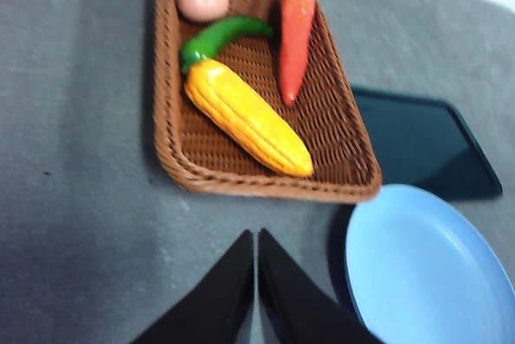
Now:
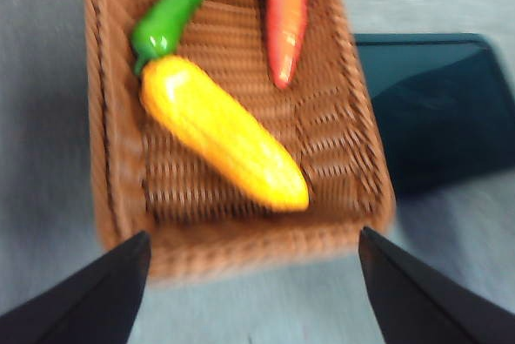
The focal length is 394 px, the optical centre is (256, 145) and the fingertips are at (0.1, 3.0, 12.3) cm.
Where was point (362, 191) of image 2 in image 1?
[354, 168]
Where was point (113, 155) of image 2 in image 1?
[172, 108]
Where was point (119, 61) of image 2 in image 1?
[175, 61]
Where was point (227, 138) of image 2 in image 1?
[251, 114]
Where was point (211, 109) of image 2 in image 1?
[241, 93]
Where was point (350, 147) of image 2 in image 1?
[343, 139]
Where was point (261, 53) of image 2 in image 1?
[273, 82]
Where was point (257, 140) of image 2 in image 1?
[274, 121]
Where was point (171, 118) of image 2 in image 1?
[210, 98]
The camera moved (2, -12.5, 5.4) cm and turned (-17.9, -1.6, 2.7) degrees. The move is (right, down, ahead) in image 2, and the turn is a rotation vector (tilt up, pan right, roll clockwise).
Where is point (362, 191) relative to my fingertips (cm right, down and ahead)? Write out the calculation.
Same point in image 1: (354, 168)
Lens distortion: small
With the camera's turn undone = (354, 168) rotated by (17.9, 1.6, -2.7) degrees = (367, 37)
Parallax in y = 37 - 191 = -154 px
Pixels from centre = 37 - 145 = -108 px
Depth = (focal length · move down - pixels from centre · move ahead) / parallax = (394 · (-12.5) - (-108) · 5.4) / (-154) = (-4925 - (-583.2)) / (-154) = -4341.8 / (-154) = 28.2 cm
Right of the camera = (x - centre x) · depth / focal length = (362 - 256) · 28.2 / 394 = 7.6 cm
Down from the camera = (y - centre y) · depth / focal length = (191 - 145) · 28.2 / 394 = 3.3 cm
From the fingertips = (right, down, depth) - fingertips = (7.6, 3.3, 28.2) - (0.1, 3.0, 12.3) = (7.5, 0.3, 15.9) cm
Between the fingers? no
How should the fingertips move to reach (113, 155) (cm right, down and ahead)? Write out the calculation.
Same point in image 1: (172, 108)
Lens distortion: small
With the camera's turn undone = (172, 108) rotated by (17.9, 1.6, -2.7) degrees = (172, -19)
Parallax in y = -19 - 155 = -174 px
Pixels from centre = -19 - 145 = -164 px
Depth = (focal length · move down - pixels from centre · move ahead) / parallax = (394 · (-12.5) - (-164) · 5.4) / (-174) = (-4925 - (-885.6)) / (-174) = -4039.4 / (-174) = 23.2 cm
Right of the camera = (x - centre x) · depth / focal length = (113 - 256) · 23.2 / 394 = -8.4 cm
Down from the camera = (y - centre y) · depth / focal length = (155 - 145) · 23.2 / 394 = 0.6 cm
From the fingertips = (right, down, depth) - fingertips = (-8.4, 0.6, 23.2) - (0.1, 3.0, 12.3) = (-8.5, -2.4, 10.9) cm
Between the fingers? no
